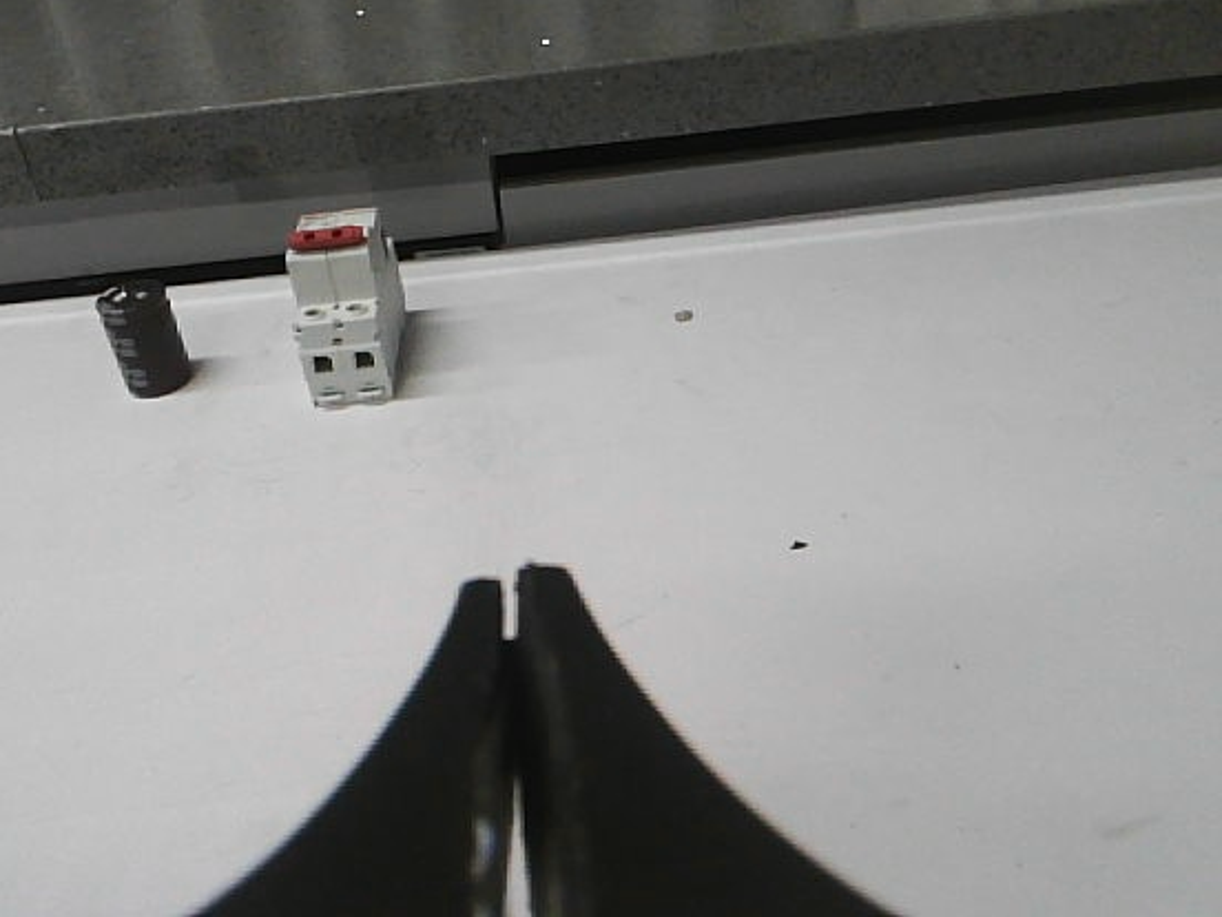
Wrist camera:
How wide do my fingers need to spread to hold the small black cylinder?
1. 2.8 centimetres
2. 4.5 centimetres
1
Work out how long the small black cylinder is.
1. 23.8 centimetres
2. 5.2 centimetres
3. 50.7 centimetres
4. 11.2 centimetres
2
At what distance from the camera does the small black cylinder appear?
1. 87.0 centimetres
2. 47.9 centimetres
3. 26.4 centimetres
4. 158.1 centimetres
2
